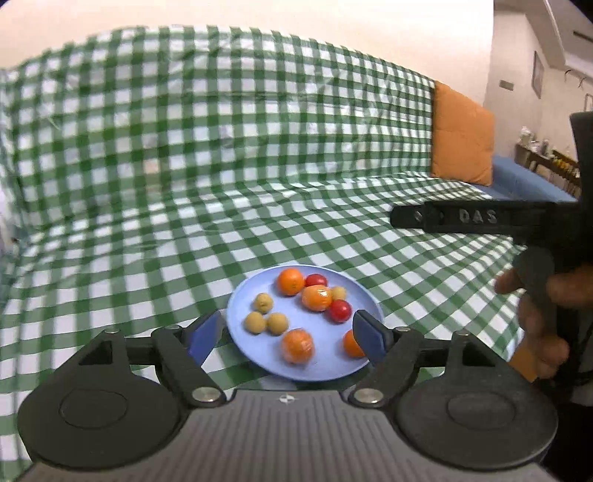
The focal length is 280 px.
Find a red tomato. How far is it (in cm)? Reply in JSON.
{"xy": [340, 310], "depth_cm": 35.1}
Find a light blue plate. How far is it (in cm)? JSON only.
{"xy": [330, 363], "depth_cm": 30.5}
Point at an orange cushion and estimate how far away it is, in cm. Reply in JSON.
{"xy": [462, 124], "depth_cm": 97.1}
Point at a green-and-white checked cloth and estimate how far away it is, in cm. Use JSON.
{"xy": [167, 164], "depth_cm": 57.1}
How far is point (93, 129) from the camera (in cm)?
43.8
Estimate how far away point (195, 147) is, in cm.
59.1
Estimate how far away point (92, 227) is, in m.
0.481
